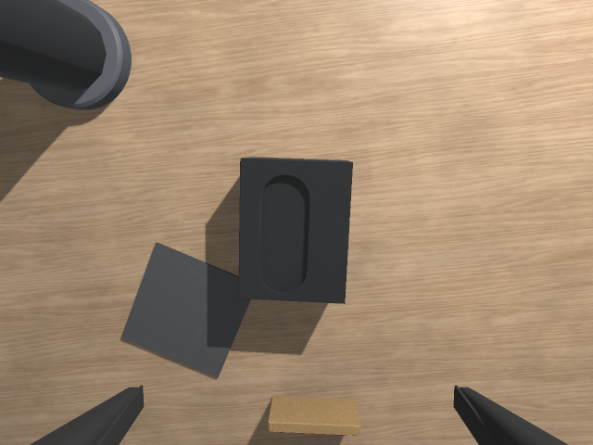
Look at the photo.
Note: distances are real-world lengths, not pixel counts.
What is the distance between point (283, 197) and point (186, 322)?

6.6 inches

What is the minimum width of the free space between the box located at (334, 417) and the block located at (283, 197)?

4.7 inches

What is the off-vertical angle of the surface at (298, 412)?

0°

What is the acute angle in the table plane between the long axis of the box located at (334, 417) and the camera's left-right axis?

1°

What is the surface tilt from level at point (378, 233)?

0°

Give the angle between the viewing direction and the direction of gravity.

10°

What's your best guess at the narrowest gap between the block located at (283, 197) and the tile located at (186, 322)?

0.2 inches

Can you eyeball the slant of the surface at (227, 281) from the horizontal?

0°

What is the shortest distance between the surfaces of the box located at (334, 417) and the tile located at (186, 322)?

2.2 inches

